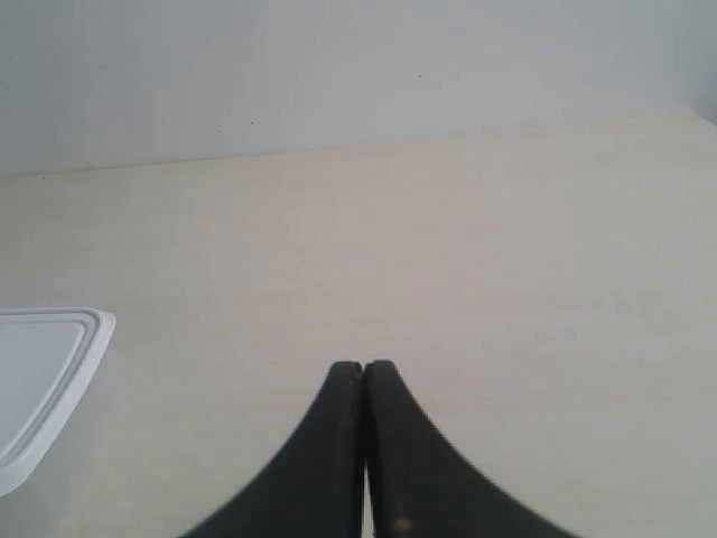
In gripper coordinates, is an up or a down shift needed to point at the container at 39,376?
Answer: down
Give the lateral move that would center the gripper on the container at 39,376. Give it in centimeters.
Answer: 18.0cm left
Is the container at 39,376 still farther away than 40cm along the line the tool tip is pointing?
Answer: no
